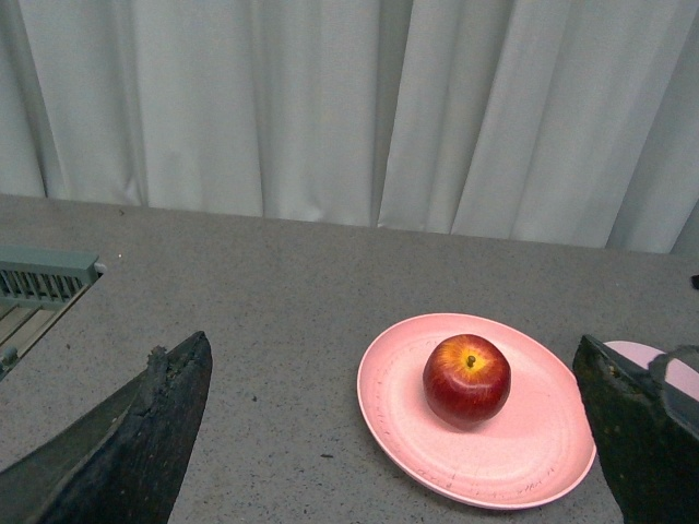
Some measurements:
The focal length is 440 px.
Q: From the tips of the fingers, how far forward along the approach axis is the apple in mm? Leave out the unit.
A: 201
Q: how far forward must the claw go to be level with the plate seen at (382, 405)
I need it in mm. Leave out the unit.
A: 222
Q: State the up/down offset of the plate from the gripper's pointing line in the gripper frame. I need it in mm. Leave out the unit. Positive means up.
A: -261
